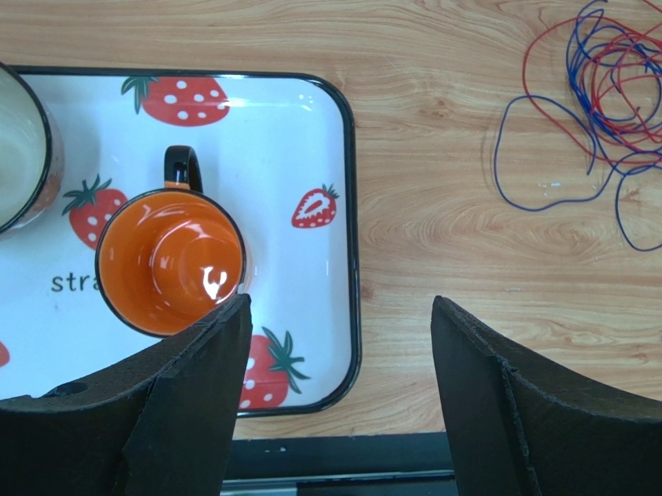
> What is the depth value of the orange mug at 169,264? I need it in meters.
0.342
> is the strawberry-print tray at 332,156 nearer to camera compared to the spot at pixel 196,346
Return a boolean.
False
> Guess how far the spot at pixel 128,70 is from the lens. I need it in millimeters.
349
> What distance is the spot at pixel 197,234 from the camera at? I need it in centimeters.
34.5
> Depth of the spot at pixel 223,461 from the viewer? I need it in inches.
4.5
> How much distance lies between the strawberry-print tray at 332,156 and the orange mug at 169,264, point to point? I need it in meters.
0.153
